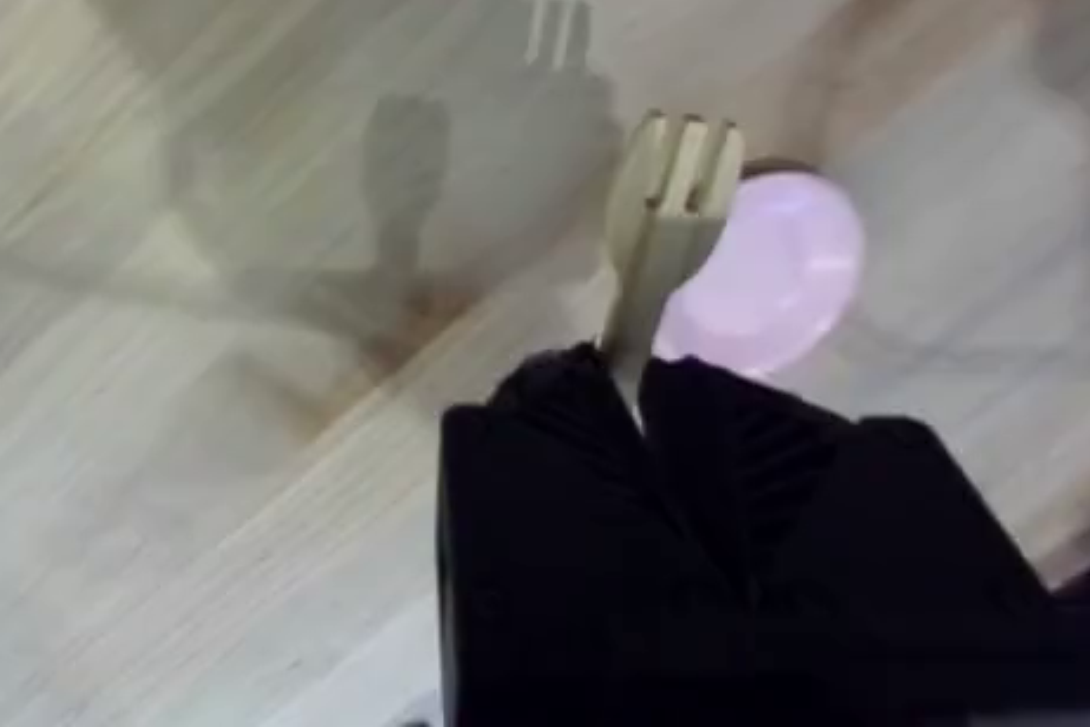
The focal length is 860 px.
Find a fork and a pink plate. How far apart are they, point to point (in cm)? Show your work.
Fork: at (659, 232), depth ≈ 18.8 cm
Pink plate: at (770, 277), depth ≈ 30.3 cm
Gap across the image ≈ 7.0 cm
Depth gap = 30.3 − 18.8 = 11.5 cm
Total distance = √(gap across the image² + depth gap²) = √(7.0² + 11.5²) = 13.5 cm
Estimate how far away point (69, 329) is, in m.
0.263
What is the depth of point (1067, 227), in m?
0.327
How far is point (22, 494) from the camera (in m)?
0.288
